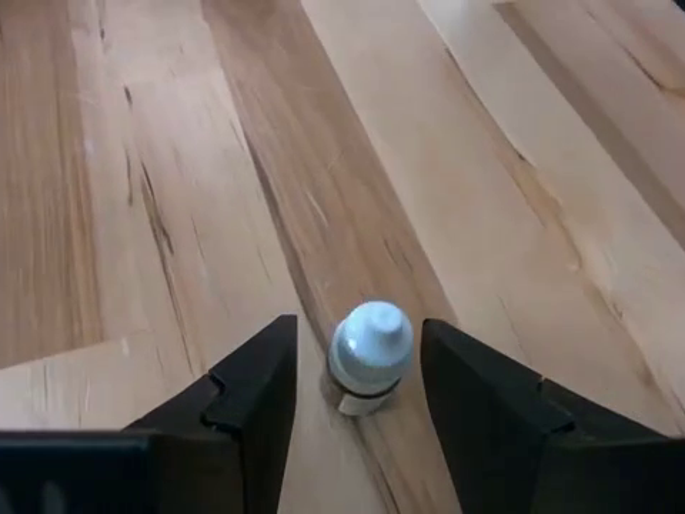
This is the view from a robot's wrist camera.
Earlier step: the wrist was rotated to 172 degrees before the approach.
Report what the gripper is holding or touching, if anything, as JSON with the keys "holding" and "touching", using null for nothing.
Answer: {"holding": null, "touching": null}
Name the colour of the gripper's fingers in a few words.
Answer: Black
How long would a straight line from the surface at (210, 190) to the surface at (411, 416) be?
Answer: 9.6 cm
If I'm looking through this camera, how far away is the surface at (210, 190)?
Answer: 15.6 cm
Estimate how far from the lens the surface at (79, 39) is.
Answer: 18.7 cm
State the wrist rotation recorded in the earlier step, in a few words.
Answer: 172 degrees
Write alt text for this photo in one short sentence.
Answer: A small bottle with a pale blue top stands on a wooden surface between two open black gripper fingers.
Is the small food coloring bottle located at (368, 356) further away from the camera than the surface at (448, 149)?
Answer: no
